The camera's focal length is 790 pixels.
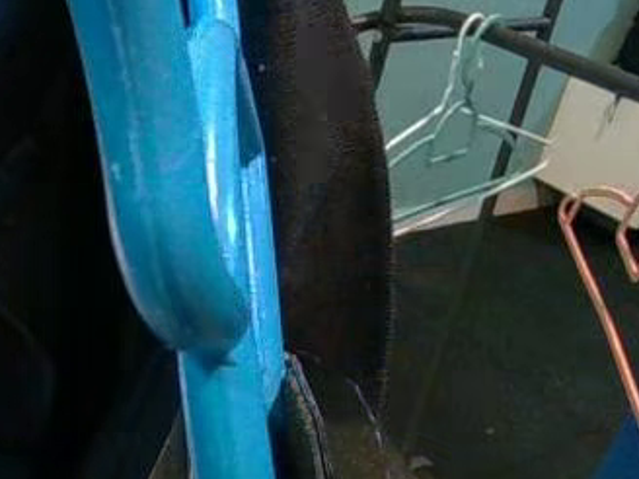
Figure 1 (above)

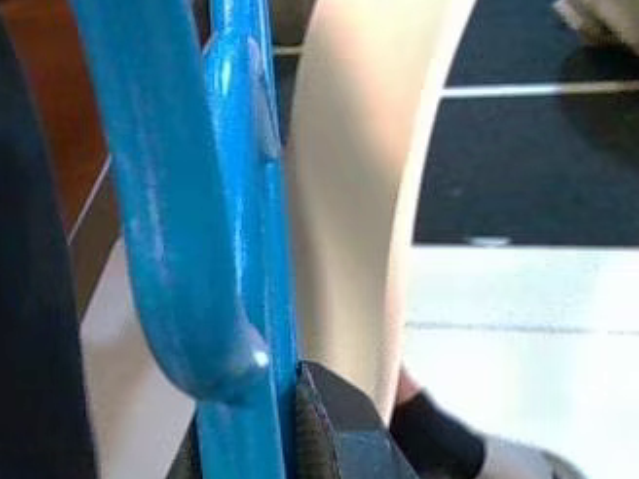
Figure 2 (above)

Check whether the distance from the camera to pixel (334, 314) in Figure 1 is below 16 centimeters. yes
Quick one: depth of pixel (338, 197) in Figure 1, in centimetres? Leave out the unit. 12.6
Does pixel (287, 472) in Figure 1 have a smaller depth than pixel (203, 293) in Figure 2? no
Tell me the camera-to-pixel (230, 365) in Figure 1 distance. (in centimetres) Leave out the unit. 6.2
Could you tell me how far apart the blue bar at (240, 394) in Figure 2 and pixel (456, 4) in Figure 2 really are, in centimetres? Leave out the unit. 37.4
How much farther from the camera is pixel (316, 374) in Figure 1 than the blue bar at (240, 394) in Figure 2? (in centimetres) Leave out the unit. 2.8
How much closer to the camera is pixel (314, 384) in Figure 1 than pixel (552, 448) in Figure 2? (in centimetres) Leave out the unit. 95.8
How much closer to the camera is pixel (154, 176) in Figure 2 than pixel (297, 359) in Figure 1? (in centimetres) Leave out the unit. 3.7
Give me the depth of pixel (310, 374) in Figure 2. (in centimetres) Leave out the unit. 9.3
